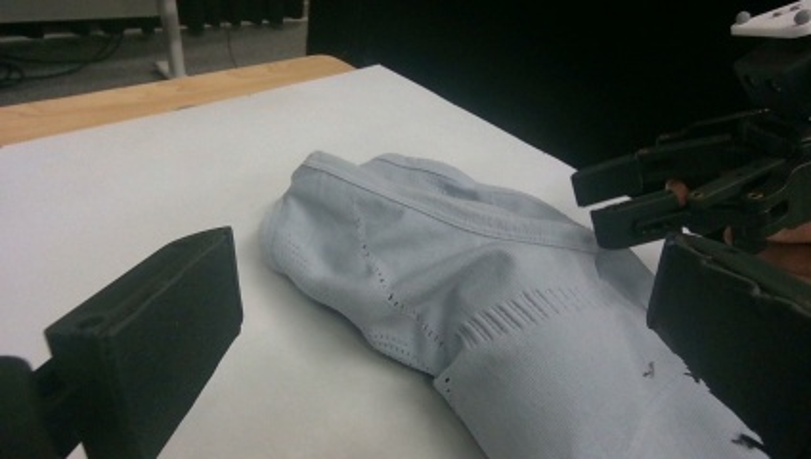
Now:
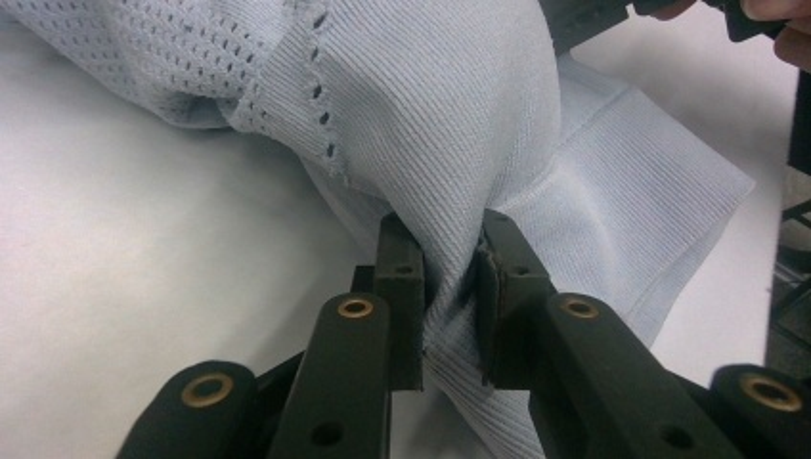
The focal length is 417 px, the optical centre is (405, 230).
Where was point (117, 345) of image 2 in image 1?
[387, 434]
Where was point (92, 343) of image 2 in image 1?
[374, 431]
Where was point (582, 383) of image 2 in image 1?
on the gripper
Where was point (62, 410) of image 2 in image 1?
out of view
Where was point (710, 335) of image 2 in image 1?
out of view
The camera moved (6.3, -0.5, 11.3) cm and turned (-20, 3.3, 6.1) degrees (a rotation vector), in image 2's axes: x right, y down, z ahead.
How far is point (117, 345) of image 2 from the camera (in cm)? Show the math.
In image 1: (387, 434)
Lens distortion: small
Without the rotation = (387, 434) rotated by (20, -3.3, -6.1) degrees = (378, 277)
Parallax in x = 378 − 117 = 261 px
Pixels from centre = 378 − 405 = -27 px
Depth = (focal length × move right − pixels from centre × move ahead) / parallax = (417 × 6.3 − (-27) × 11.3) / 261 = (2627.1 − (-305.1)) / 261 = 2932.2 / 261 = 11.2 cm
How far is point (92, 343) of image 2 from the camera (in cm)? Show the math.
In image 1: (374, 431)
Lens distortion: small
Without the rotation = (374, 431) rotated by (20, -3.3, -6.1) degrees = (366, 276)
Parallax in x = 366 − 92 = 274 px
Pixels from centre = 366 − 405 = -39 px
Depth = (focal length × move right − pixels from centre × move ahead) / parallax = (417 × 6.3 − (-39) × 11.3) / 274 = (2627.1 − (-440.7)) / 274 = 3067.8 / 274 = 11.2 cm
